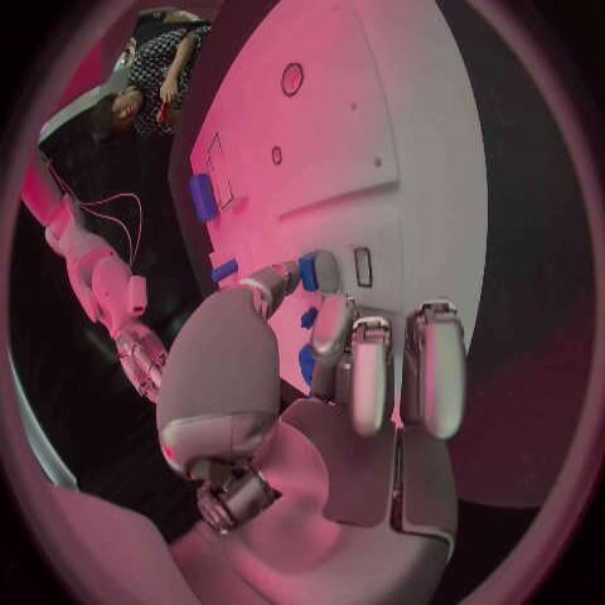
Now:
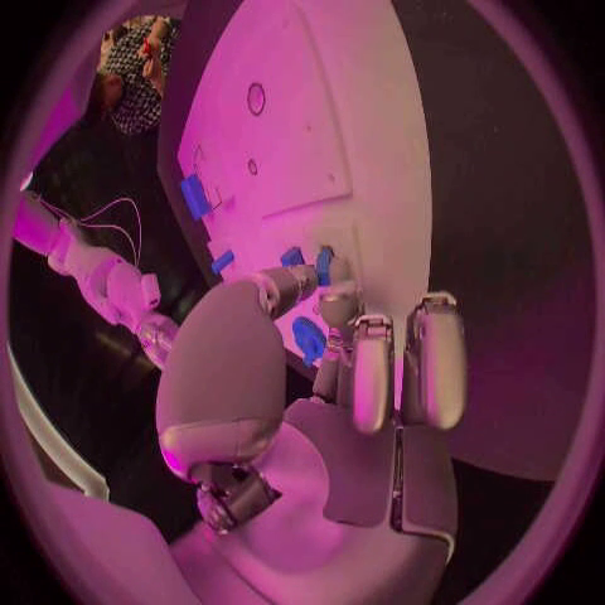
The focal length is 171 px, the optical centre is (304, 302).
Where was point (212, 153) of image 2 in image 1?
[230, 142]
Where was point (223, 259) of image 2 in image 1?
[225, 267]
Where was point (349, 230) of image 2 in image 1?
[391, 227]
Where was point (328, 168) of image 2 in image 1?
[372, 152]
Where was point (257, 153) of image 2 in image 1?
[285, 139]
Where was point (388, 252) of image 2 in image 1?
[435, 255]
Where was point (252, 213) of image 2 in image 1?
[267, 212]
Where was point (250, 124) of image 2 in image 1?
[280, 107]
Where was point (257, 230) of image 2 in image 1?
[271, 232]
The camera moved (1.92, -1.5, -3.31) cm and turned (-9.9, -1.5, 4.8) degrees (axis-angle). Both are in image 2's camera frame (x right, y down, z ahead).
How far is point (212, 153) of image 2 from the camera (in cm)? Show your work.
In image 1: (230, 142)
Lens distortion: too large to triangulate
Estimated depth ≈ 15.4 cm
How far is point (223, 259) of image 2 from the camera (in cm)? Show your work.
In image 1: (225, 267)
Lens distortion: too large to triangulate
Estimated depth ≈ 24.7 cm
